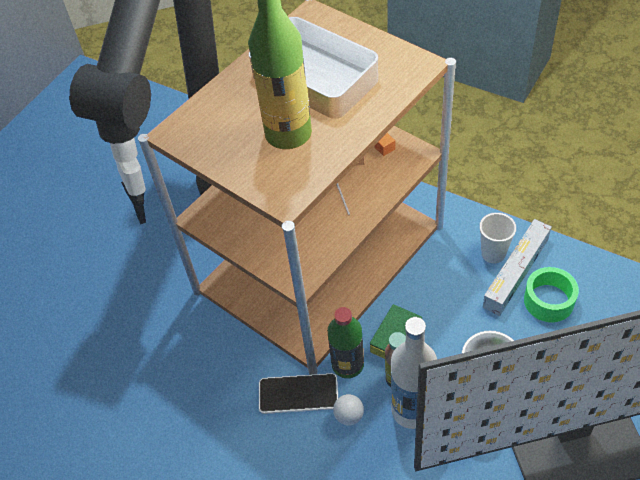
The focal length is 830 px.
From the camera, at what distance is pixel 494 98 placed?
10.766 feet

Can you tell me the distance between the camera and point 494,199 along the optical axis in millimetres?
2983

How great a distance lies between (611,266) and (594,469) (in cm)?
43.9

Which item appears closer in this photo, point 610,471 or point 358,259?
point 610,471

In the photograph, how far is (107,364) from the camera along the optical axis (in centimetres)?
162.9

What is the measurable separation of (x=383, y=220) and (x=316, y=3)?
1.356ft

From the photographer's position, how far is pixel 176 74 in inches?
137.76

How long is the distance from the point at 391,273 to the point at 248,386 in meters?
0.367

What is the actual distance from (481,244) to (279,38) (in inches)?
28.26

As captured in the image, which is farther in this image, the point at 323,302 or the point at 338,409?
the point at 323,302

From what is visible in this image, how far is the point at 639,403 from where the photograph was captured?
1366mm

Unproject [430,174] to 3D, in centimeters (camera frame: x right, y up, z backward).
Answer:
(40.8, 24.2, -307.4)

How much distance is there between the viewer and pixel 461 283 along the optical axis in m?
1.681

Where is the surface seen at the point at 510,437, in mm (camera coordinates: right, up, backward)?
(310, -321, -1354)

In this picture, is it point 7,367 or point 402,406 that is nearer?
point 402,406

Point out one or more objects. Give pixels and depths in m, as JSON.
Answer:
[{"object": "cube", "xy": [385, 145], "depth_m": 1.559}]

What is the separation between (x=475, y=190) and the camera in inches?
118.66

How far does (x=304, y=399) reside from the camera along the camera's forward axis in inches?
60.85
